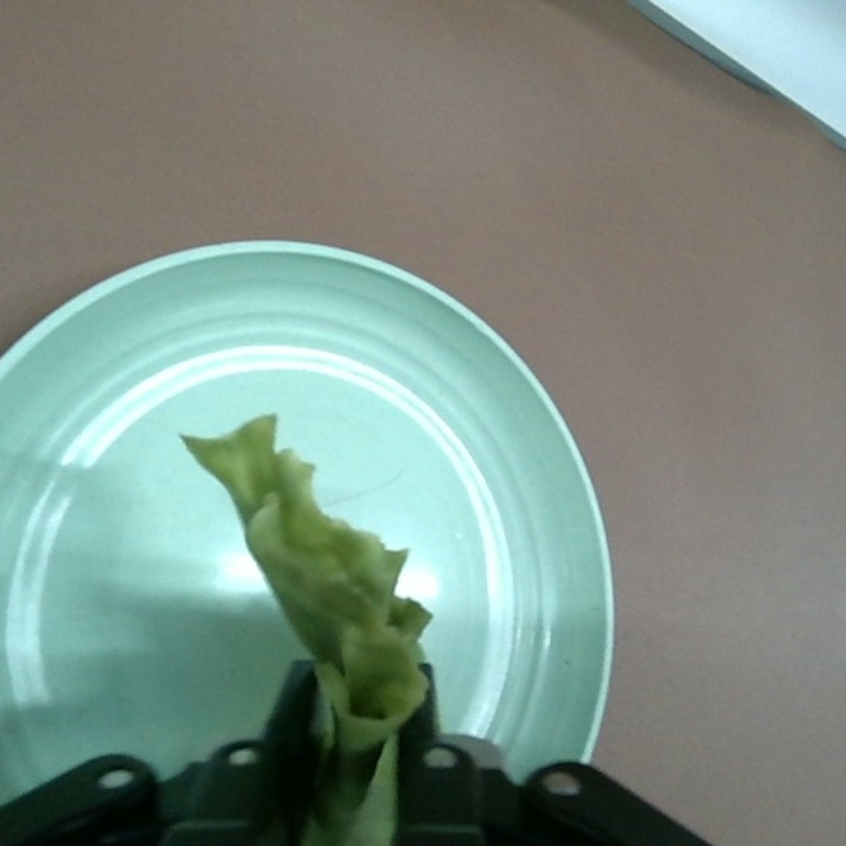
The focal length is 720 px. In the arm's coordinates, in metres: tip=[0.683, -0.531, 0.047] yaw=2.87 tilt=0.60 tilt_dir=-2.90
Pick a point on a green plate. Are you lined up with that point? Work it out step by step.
Green plate: pixel (80, 612)
Spot straight below the gripper: (287, 702)
Error right in the image ≈ -0.056 m
Error up in the image ≈ 0.026 m
Image right, in the arm's axes = (cos(yaw), sin(yaw)) = (cos(2.87), sin(2.87)) = (-0.963, 0.268)
Image up, in the arm's axes = (-sin(yaw), cos(yaw)) = (-0.268, -0.963)
Move = error right × image right + error up × image up = -0.056 × (-0.963, 0.268) + 0.026 × (-0.268, -0.963) = (0.047, -0.040) m
Target = tip + move = (0.683, -0.531) + (0.047, -0.040) = (0.730, -0.571) m
Length of the move = √(0.047² + (-0.040)²) = 0.062 m
Lined up (within 0.02 m)? 0.062 ≥ 0.02, so no
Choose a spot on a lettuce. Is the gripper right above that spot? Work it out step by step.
Lettuce: pixel (330, 571)
Spot straight below the gripper: (287, 702)
Error right in the image ≈ -0.026 m (as if seen from straight overhead; perspective puts the point's pixel right of the landing spot)
Error up in the image ≈ 0.033 m
Image right, in the arm's axes = (cos(yaw), sin(yaw)) = (cos(2.87), sin(2.87)) = (-0.963, 0.268)
Image up, in the arm's axes = (-sin(yaw), cos(yaw)) = (-0.268, -0.963)
Move = error right × image right + error up × image up = -0.026 × (-0.963, 0.268) + 0.033 × (-0.268, -0.963) = (0.016, -0.039) m
Target = tip + move = (0.683, -0.531) + (0.016, -0.039) = (0.699, -0.570) m
Length of the move = √(0.016² + (-0.039)²) = 0.042 m
Lined up (within 0.02 m)? 0.042 ≥ 0.02, so no
